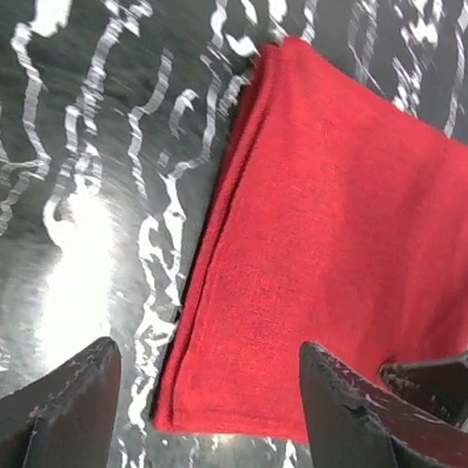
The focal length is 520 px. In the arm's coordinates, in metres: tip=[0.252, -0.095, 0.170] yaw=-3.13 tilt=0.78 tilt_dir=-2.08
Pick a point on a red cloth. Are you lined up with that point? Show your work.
Red cloth: at (353, 232)
Where the gripper would land if lowered straight down: (88, 263)
Error right in the image ~ 0.182 m
Error up in the image ~ 0.012 m
Image right, in the arm's axes = (cos(yaw), sin(yaw)) = (cos(-3.13), sin(-3.13)) = (-1.000, -0.012)
Image up, in the arm's axes = (-sin(yaw), cos(yaw)) = (0.012, -1.000)
Move = error right * image right + error up * image up = 0.182 * (-1.000, -0.012) + 0.012 * (0.012, -1.000) = (-0.182, -0.014) m
New position = tip + move = (0.252, -0.095) + (-0.182, -0.014) = (0.070, -0.109) m
Length of the move = sqrt((-0.182)**2 + (-0.014)**2) = 0.183 m
Lined up (within 0.02 m)? 0.183 >= 0.02, so no
